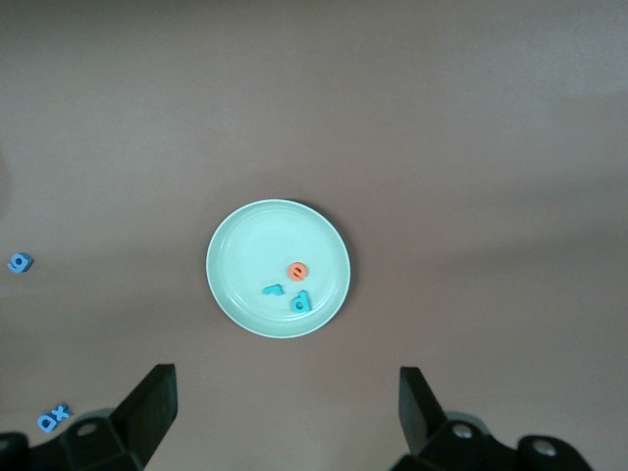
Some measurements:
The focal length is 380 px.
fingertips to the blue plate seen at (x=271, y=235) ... 0.372 m
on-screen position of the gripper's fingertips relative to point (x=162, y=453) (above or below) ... above
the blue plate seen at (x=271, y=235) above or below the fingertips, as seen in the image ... above
